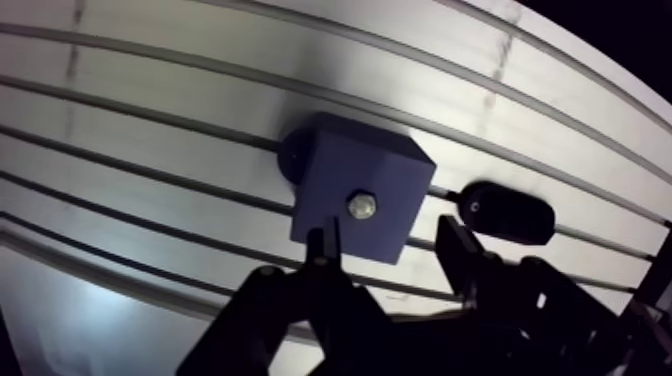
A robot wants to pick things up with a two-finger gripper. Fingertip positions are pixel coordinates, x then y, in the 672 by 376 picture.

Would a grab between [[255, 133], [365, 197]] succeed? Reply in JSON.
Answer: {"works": false, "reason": "finger_hits_object"}

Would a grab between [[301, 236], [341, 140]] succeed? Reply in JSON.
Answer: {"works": false, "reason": "finger_hits_object"}

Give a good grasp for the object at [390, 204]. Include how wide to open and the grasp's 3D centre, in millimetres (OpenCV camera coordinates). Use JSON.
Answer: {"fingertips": [[342, 243], [371, 124]], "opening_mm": 90, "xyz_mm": [24, -3, 262]}

